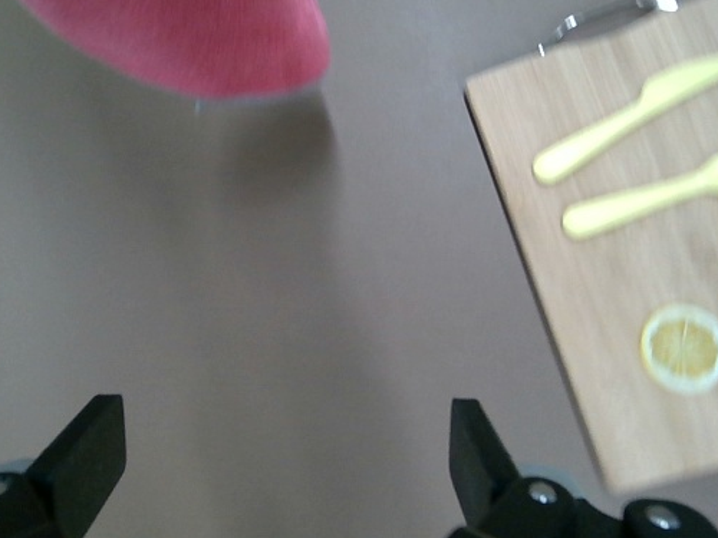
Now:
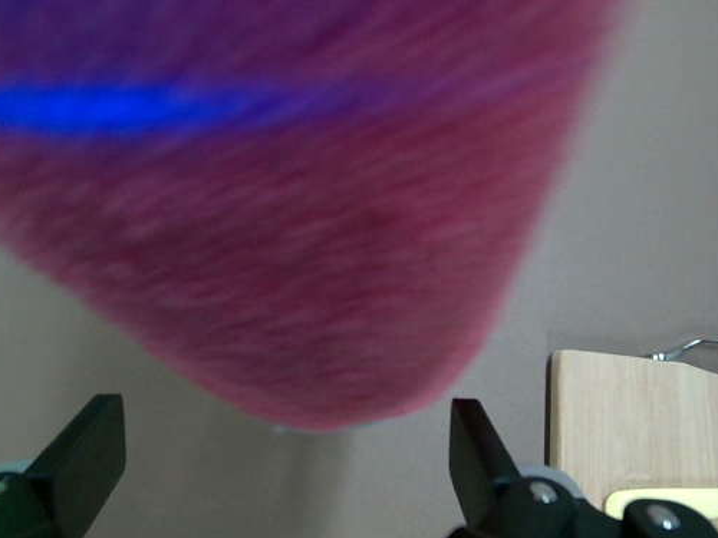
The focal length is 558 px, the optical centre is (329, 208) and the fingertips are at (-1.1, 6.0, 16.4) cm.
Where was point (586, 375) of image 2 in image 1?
[490, 89]
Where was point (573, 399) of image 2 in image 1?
[486, 110]
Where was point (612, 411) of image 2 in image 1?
[517, 103]
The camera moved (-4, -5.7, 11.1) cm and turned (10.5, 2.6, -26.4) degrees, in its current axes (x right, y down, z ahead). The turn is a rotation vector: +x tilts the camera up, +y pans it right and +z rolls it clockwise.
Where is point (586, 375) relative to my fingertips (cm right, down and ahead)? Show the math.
Same point in image 1: (490, 89)
Lens distortion: small
Without the rotation = (490, 89) rotated by (-10.5, -2.6, 26.4) degrees = (475, 266)
Disparity in x = 475 - 586 = -111 px
Pixels from centre = 475 - 329 = 146 px
Depth = (focal length × move right - pixels from centre × move ahead) / disparity = (558 × (-4) - 146 × 11.1) / (-111) = (-2232 - 1620.6) / (-111) = -3852.6 / (-111) = 34.7 cm
Right of the camera ≈ 16.1 cm
Down from the camera ≈ 10.5 cm
From the fingertips = (right, down, depth) - fingertips = (16.1, 10.5, 34.7) - (-1.1, 6.0, 16.4) = (17.2, 4.5, 18.3) cm
Is that point where the fingertips would close? no
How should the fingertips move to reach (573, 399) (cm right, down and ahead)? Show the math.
Same point in image 1: (486, 110)
Lens distortion: small
Without the rotation = (486, 110) rotated by (-10.5, -2.6, 26.4) degrees = (463, 283)
Disparity in y = 283 - 399 = -116 px
Pixels from centre = 283 - 208 = 75 px
Depth = (focal length × move down - pixels from centre × move ahead) / disparity = (558 × (-5.7) - 75 × 11.1) / (-116) = (-3180.6 - 832.5) / (-116) = -4013.1 / (-116) = 34.6 cm
Right of the camera ≈ 15.3 cm
Down from the camera ≈ 12.0 cm
From the fingertips = (right, down, depth) - fingertips = (15.3, 12.0, 34.6) - (-1.1, 6.0, 16.4) = (16.4, 6.0, 18.2) cm
Is that point where the fingertips would close? no
